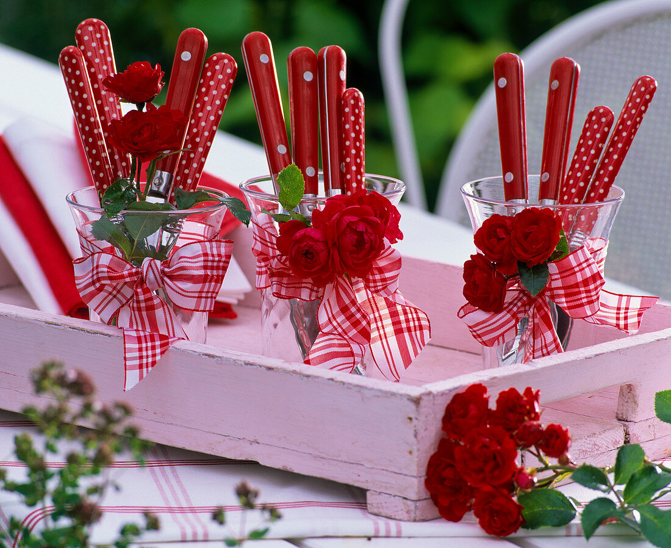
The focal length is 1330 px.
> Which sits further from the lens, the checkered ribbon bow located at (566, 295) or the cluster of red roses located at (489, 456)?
checkered ribbon bow
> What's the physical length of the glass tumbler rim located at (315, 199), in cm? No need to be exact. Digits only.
9
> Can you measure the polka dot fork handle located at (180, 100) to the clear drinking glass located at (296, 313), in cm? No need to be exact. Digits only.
13
